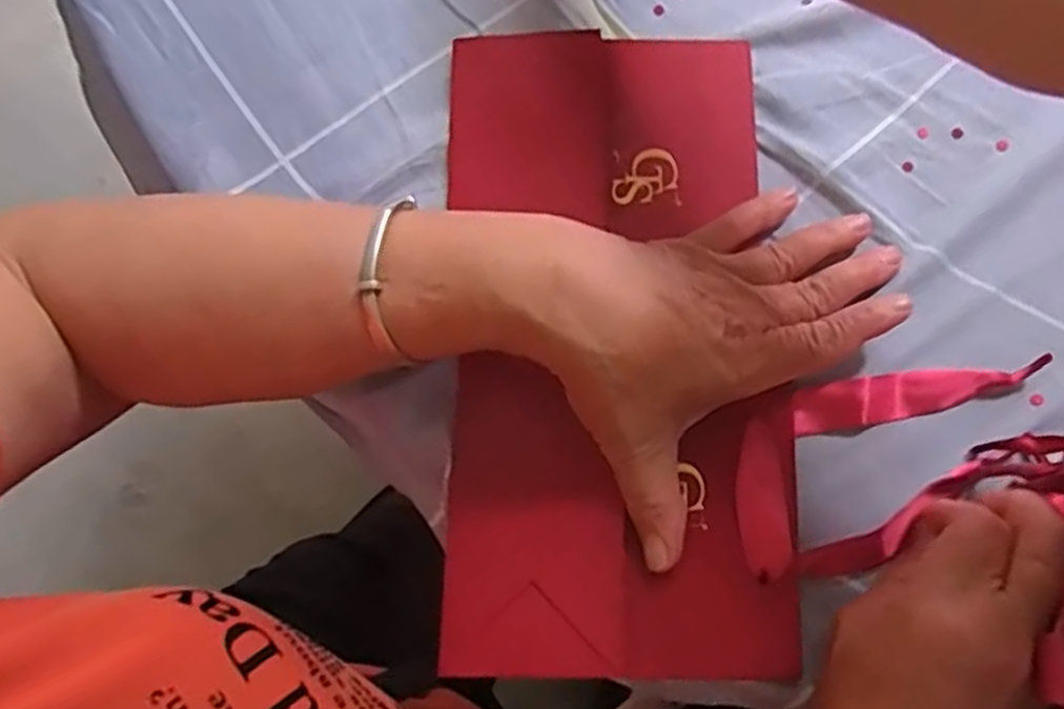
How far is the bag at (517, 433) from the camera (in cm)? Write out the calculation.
Endpoints: (622, 40), (622, 683)
Real span ~ 27.2 cm
Span in pixels = 683 - 40 = 643 px
Focal length ~ 810 px
Depth = focal length * real span / span in pixels = 810 * 27.2 / 643 = 34.3 cm
